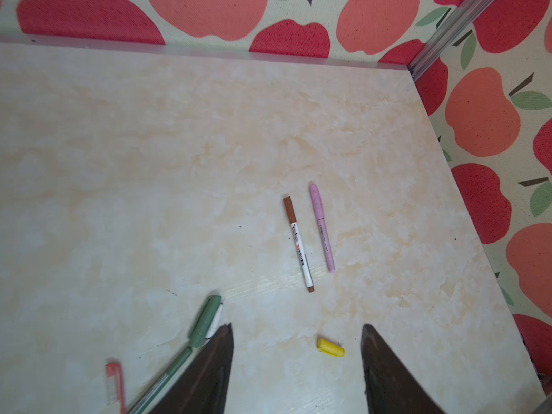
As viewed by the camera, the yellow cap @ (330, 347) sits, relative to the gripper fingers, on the right.
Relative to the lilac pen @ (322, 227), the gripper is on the left.
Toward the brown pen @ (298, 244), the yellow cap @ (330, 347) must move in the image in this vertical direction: up.
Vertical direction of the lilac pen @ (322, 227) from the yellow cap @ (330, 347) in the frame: up
